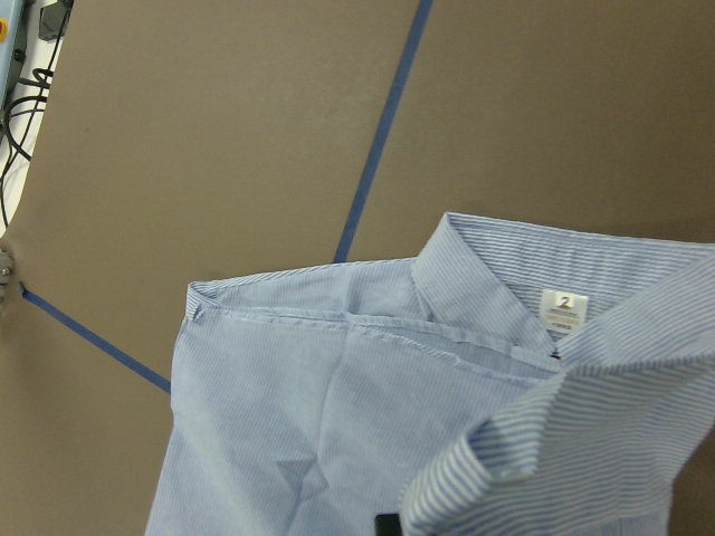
The camera is separated from the spot at column 568, row 156 by 12 inches.
The camera is separated from the spot at column 668, row 159 by 11 inches.
The spot at column 279, row 360 lies at roughly 15 inches from the camera.
Of the spot at column 663, row 48 and the spot at column 479, row 59, the more distant from the viewpoint is the spot at column 479, row 59.
